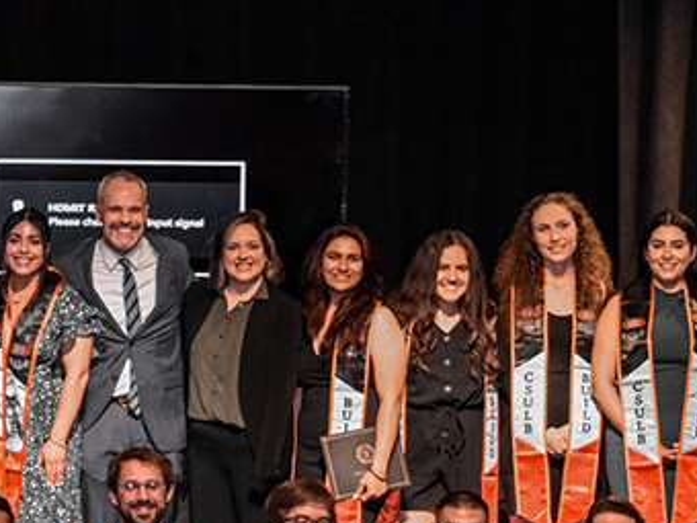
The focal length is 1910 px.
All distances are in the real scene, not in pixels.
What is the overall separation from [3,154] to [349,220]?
1.31 meters

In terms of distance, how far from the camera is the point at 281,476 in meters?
5.18

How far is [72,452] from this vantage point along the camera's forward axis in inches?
200

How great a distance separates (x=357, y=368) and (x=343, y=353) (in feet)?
0.18

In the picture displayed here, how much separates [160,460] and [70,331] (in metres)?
0.70

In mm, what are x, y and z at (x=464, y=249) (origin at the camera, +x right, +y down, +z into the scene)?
(309, -32, 5184)

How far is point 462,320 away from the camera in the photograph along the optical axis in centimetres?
524

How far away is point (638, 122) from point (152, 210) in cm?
177

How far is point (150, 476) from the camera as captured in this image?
14.7 ft

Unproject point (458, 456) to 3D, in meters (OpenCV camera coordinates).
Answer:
(0.29, 0.52, 5.13)

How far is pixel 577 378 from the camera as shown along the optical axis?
17.3 ft

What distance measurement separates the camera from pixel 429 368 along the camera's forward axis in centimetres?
517

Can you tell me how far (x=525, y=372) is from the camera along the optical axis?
5.28 meters

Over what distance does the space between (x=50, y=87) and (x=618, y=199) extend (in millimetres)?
2107

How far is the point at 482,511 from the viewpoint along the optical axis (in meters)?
4.54

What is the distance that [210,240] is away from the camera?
22.6ft

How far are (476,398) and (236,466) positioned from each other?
67cm

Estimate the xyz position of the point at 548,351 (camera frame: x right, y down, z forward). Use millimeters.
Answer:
(541, 247, 5266)
